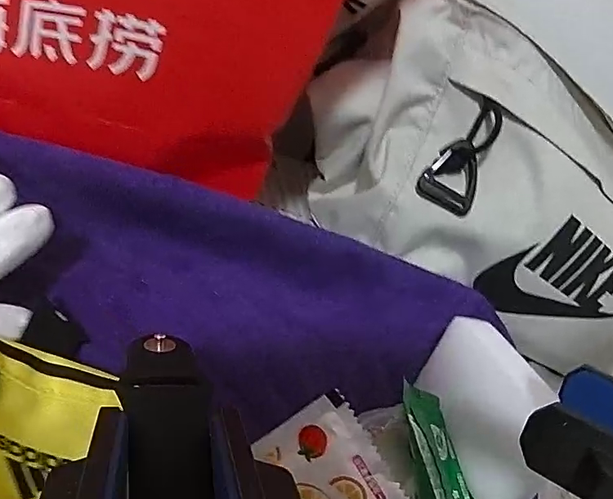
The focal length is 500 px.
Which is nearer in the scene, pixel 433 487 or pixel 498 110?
pixel 433 487

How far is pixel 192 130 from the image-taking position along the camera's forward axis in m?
0.217

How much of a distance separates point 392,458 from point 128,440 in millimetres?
102

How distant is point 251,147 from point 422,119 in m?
0.099

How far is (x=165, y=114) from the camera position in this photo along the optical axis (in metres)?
0.208

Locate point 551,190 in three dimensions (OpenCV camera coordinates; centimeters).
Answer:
(14.4, -3.6, 26.5)

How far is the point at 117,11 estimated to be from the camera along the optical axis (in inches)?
6.78

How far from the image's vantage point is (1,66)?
17.7cm

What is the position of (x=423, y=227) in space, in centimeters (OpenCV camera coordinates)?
(6.4, -1.2, 26.8)

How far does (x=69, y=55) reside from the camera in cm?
18.1

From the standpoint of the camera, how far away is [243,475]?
9.0cm

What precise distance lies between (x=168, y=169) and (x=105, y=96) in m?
0.047

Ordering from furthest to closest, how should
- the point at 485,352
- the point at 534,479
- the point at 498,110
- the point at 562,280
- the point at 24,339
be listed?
1. the point at 562,280
2. the point at 498,110
3. the point at 485,352
4. the point at 534,479
5. the point at 24,339

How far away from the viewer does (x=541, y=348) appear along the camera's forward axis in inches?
12.54

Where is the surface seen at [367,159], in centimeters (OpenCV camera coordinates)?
(3.5, -5.0, 27.7)

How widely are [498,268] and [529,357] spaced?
99mm

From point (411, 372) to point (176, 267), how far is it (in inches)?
5.15

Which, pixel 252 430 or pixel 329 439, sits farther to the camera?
pixel 252 430

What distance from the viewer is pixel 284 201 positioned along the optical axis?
323 mm

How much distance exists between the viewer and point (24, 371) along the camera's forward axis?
13.2 centimetres

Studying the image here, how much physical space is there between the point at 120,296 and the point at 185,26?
118 mm

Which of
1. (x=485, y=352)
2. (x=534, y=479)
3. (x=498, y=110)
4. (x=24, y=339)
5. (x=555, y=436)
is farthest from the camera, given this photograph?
(x=498, y=110)

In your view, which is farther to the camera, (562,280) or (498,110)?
(562,280)
